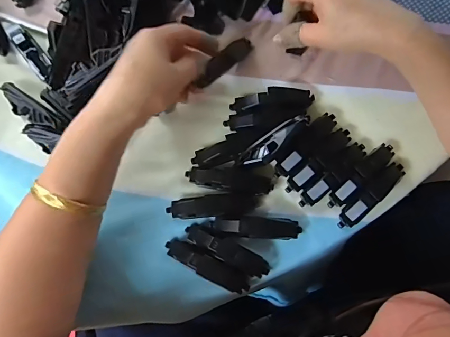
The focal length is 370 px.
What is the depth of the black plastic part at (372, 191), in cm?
34.0
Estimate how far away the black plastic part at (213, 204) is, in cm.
33.8
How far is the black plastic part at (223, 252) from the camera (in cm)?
32.8
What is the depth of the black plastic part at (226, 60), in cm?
36.3
